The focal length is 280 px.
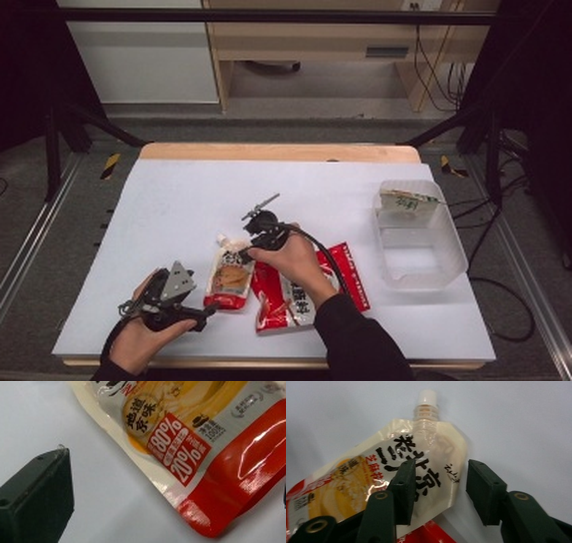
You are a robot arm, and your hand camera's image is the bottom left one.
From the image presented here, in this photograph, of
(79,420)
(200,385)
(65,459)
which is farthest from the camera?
(79,420)

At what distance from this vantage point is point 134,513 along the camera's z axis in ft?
0.444

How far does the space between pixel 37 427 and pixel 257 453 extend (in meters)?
0.126

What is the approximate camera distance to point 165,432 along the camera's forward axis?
13.2 centimetres

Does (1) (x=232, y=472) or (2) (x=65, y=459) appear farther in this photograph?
(1) (x=232, y=472)

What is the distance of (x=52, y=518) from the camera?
8.3 cm

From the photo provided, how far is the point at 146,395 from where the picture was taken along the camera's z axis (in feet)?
0.475

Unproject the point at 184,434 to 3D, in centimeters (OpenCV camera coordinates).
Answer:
(1.9, -1.3, 12.6)

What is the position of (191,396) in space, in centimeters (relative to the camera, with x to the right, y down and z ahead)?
(2.4, -3.2, 13.1)

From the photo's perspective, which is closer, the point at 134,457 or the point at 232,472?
the point at 232,472

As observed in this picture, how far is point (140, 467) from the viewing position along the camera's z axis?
0.459ft

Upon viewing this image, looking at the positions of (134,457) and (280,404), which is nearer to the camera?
(280,404)

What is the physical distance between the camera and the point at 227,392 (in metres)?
0.126

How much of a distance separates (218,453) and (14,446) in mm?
119

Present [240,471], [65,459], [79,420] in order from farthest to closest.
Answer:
[79,420] → [240,471] → [65,459]

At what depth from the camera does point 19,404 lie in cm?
17.9

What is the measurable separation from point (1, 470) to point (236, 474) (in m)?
0.127

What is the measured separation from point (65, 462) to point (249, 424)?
78 millimetres

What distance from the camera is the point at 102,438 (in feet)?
0.516

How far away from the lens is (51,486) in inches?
3.21

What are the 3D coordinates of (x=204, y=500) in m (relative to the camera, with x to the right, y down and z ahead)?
(0.027, 0.017, 0.123)

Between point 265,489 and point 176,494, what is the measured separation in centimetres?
3.9
